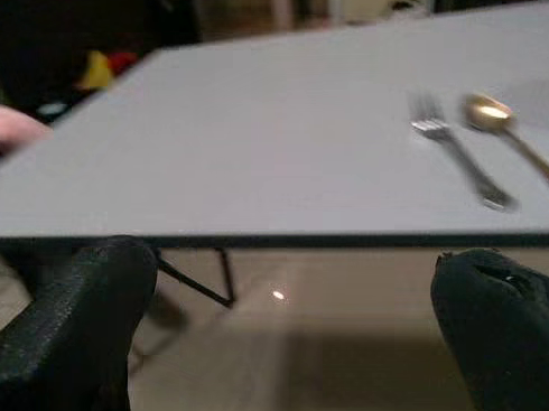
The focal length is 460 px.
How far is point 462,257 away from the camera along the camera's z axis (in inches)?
3.71

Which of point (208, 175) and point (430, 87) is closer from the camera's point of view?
point (208, 175)

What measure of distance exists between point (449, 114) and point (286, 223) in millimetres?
227

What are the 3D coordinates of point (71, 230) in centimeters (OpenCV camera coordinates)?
(-18.3, 2.2, 40.2)

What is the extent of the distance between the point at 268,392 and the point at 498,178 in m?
0.70

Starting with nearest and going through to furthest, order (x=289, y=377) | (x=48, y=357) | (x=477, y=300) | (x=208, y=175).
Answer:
(x=48, y=357)
(x=477, y=300)
(x=208, y=175)
(x=289, y=377)

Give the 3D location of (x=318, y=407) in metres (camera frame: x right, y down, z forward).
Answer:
(0.087, 0.397, 0.880)

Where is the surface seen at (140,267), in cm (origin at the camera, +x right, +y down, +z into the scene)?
(-2.7, 1.3, 9.1)

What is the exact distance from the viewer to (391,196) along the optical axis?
14.59 inches

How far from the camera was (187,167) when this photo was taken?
465 millimetres

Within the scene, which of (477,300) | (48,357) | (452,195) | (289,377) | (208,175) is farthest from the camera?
(289,377)

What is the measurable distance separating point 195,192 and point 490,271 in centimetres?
35.6

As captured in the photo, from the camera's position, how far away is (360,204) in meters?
0.37

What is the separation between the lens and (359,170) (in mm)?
411

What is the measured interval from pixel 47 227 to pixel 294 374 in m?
0.67

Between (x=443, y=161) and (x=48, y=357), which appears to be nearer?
(x=48, y=357)

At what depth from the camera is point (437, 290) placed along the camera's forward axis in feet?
0.33

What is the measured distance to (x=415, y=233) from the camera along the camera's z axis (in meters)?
0.33

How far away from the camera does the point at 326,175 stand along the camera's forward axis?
1.351ft

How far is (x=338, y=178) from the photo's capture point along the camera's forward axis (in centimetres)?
40.5

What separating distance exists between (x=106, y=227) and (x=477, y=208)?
0.30 meters

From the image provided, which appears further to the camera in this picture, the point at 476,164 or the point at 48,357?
the point at 476,164

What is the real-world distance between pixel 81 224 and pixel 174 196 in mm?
87
